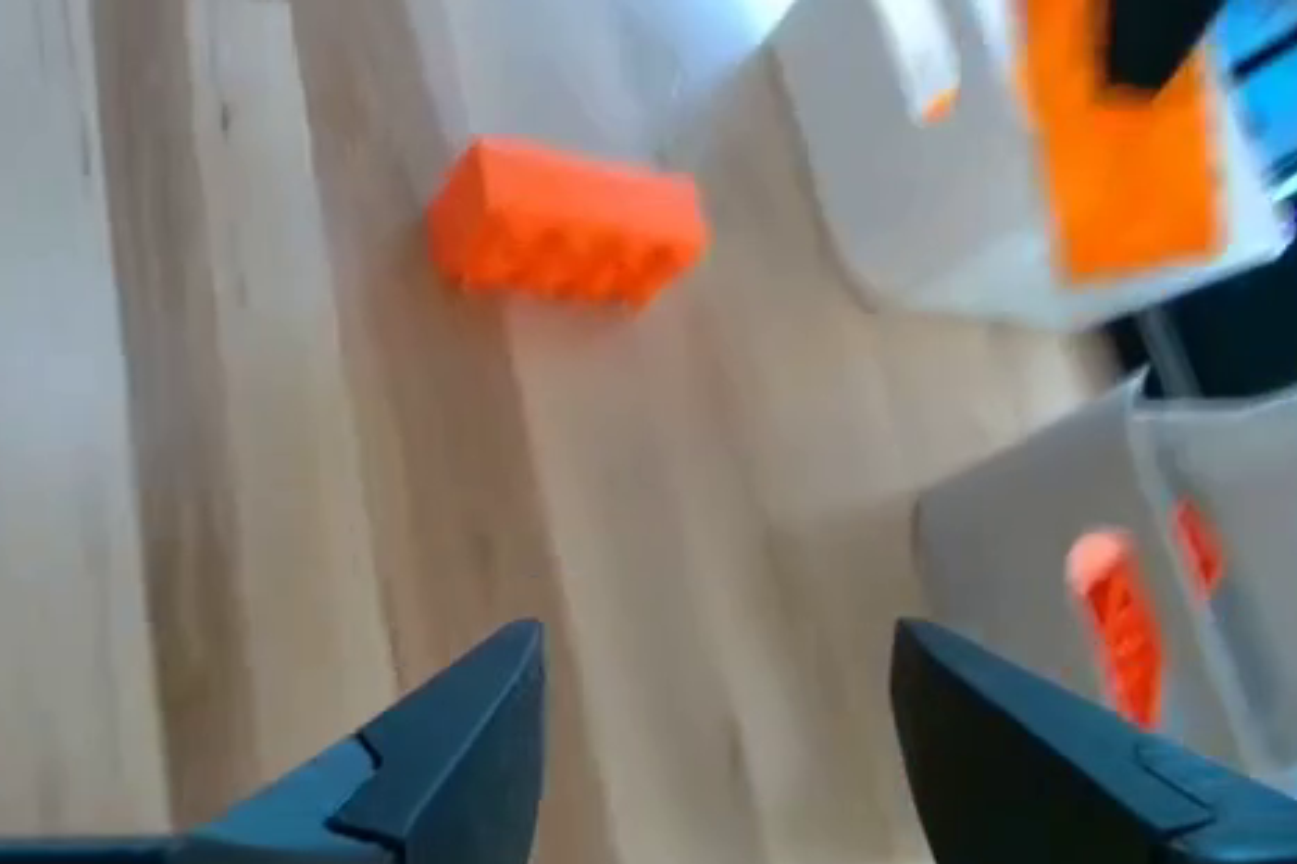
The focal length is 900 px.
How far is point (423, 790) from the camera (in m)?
0.065
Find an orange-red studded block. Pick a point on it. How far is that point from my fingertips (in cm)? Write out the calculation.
Where the fingertips would meet: pixel (730, 655), depth ≈ 10.9 cm
Orange-red studded block: pixel (556, 223), depth ≈ 21.4 cm
Ahead = object depth - fingertip depth = 21.4 - 10.9 = 10.5 cm
Right of the fingertips ≈ -3.1 cm
Down from the fingertips ≈ -8.5 cm
Total distance = √(ahead² + right² + down²) = √(10.5² + (-3.1)² + (-8.5)²) = 13.9 cm
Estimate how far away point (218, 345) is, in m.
0.185
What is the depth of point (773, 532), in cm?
25.9
